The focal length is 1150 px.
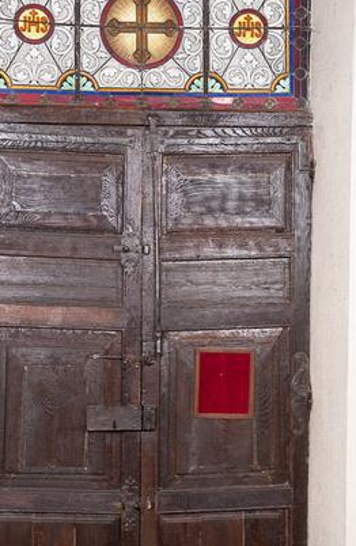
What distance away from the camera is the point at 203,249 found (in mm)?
4755

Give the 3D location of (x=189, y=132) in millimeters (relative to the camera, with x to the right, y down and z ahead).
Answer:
(47, -580, 4758)

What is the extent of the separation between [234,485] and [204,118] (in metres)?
1.52

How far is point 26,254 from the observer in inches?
184

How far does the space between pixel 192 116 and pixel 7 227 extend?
2.91 ft

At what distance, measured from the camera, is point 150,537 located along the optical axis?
470 centimetres

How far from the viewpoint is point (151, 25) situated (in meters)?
4.75

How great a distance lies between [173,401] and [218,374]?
0.71ft

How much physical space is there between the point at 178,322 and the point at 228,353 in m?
0.25

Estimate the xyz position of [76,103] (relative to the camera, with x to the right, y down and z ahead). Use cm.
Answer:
(-42, -69, 472)

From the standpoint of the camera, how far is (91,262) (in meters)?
4.72

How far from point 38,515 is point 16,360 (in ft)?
2.10

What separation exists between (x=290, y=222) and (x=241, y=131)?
0.43m

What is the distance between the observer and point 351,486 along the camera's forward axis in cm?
449

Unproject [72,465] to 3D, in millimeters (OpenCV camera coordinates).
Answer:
(-432, 789, 4686)

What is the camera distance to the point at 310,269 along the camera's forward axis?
4797mm

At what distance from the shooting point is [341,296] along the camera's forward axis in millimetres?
4550

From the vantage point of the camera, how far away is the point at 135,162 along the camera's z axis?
474cm
